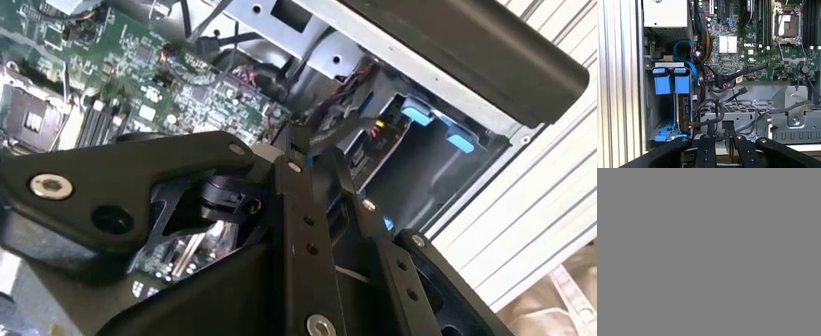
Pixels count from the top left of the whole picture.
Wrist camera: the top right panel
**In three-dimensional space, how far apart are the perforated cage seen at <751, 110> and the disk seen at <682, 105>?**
5.9 in.

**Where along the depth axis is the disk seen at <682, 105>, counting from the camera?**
8.7 in.

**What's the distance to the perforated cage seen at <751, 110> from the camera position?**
11.4 in.

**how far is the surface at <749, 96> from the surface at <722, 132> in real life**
5.5 in.

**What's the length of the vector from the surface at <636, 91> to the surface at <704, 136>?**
12.2 in.

